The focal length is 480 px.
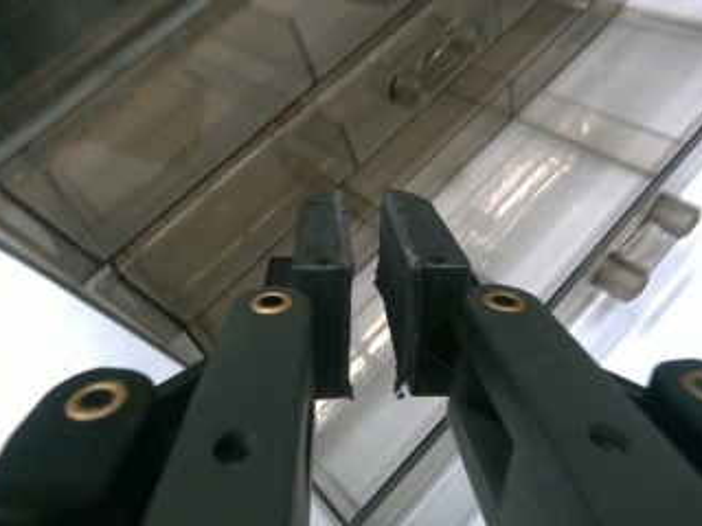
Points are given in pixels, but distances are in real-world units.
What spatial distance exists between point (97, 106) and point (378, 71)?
0.255ft

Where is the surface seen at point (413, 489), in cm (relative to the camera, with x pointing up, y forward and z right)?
(-6.3, 13.2, 1.7)

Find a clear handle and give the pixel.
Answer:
[648, 248]

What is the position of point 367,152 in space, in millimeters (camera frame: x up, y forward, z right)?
(35, 152, 5)

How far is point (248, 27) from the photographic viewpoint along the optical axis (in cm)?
10.7

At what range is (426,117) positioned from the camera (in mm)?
161

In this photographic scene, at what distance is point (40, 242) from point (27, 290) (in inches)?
6.36

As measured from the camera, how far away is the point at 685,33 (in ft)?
0.635

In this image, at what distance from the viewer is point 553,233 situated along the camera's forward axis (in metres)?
0.163

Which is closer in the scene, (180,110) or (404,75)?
(180,110)

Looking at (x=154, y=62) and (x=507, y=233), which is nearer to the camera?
(x=154, y=62)

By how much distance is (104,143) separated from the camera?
0.099 m

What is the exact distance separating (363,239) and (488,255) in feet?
0.144

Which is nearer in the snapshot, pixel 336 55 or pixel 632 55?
pixel 336 55

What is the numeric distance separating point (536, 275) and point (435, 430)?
6.0 centimetres

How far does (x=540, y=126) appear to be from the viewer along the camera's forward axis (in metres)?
0.190

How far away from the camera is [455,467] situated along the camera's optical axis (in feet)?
0.434

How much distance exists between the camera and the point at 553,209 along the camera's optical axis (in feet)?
0.552
